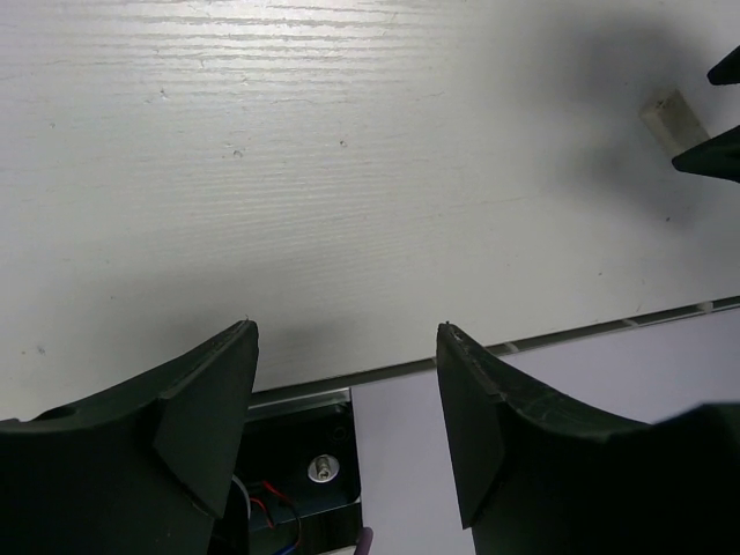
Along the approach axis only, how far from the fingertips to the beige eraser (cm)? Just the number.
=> 16.7
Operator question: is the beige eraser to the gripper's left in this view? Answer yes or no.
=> No.
